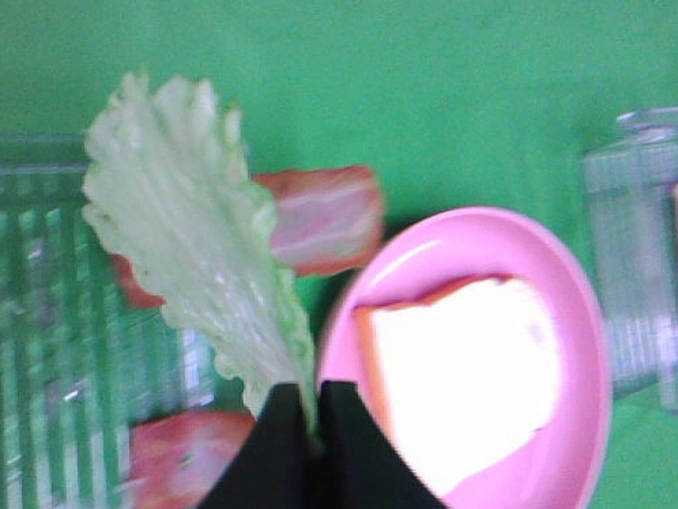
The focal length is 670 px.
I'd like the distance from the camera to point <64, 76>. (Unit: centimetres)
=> roughly 29.5 centimetres
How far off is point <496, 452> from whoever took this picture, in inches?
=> roughly 15.0 inches
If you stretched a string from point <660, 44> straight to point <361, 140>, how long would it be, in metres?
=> roughly 0.307 metres
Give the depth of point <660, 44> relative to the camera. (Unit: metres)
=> roughly 0.545 metres
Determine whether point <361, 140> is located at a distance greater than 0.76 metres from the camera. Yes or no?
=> no
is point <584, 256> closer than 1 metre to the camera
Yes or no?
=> yes
